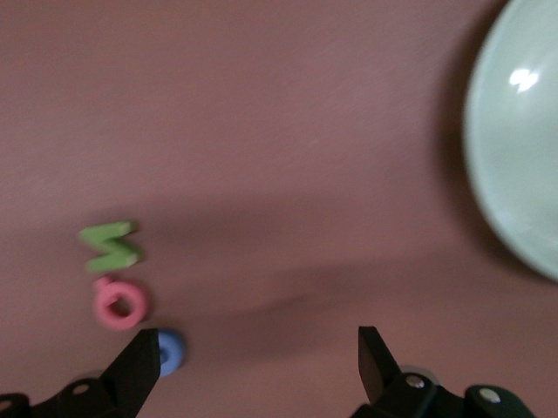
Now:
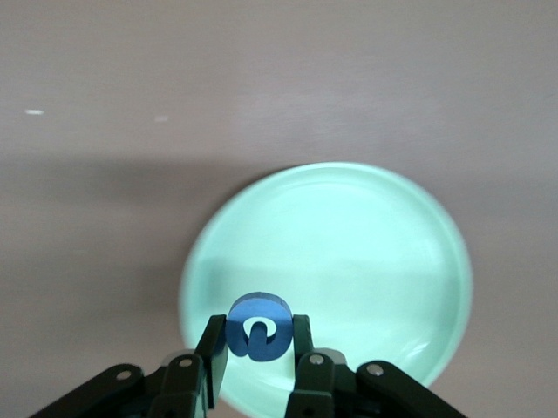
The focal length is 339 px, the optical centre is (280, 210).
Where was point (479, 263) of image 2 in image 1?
out of view
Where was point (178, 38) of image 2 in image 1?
out of view
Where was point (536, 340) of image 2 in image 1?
out of view
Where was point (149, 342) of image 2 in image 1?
[409, 233]
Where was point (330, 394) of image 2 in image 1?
on the gripper
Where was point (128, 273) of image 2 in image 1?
[372, 153]
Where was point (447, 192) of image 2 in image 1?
out of view
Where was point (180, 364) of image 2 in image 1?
on the gripper
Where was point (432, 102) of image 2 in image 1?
out of view
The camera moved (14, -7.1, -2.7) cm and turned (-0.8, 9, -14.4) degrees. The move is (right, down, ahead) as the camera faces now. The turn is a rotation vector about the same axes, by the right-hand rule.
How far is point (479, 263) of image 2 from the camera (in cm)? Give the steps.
Match in image 1: out of view, so can't triangulate
Depth by eye ~ 26.1 cm
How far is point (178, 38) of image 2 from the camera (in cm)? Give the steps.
Match in image 1: out of view, so can't triangulate
Depth by eye ~ 21.8 cm
